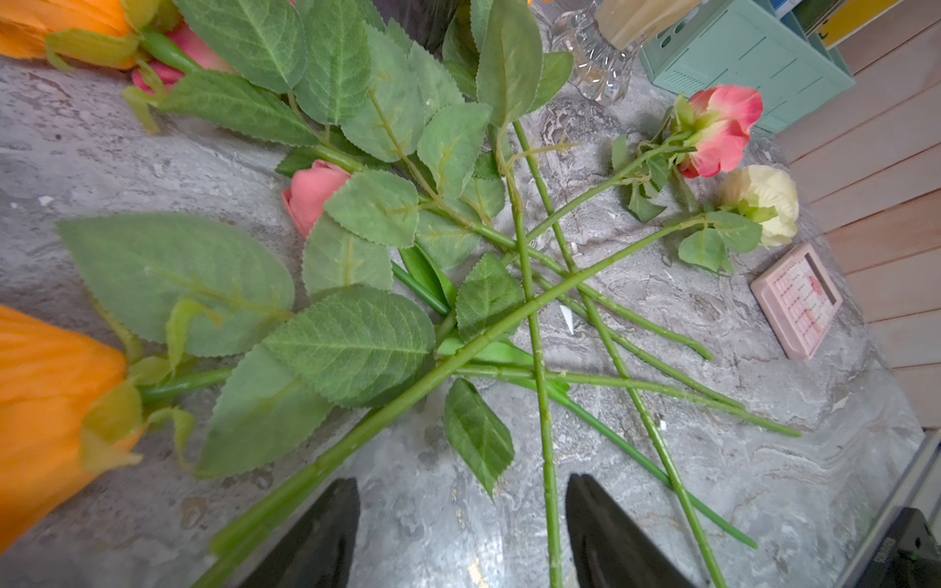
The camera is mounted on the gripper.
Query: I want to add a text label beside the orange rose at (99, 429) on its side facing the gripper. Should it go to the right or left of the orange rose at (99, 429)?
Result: right
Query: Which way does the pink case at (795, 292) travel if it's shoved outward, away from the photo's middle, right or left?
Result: right
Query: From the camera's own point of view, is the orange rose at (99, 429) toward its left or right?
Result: left
